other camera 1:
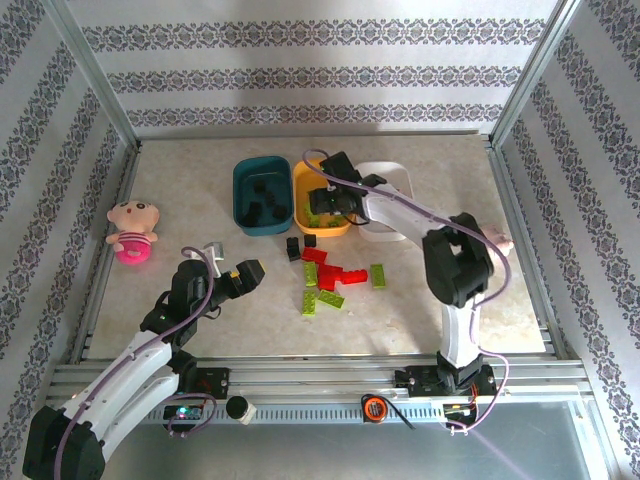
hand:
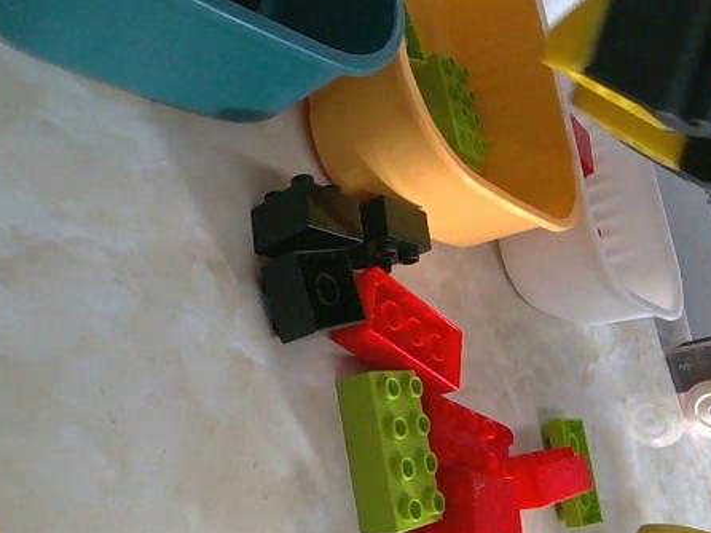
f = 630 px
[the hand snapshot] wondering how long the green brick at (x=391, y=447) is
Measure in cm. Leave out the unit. 6.3
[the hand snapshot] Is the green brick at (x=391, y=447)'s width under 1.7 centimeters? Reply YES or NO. NO
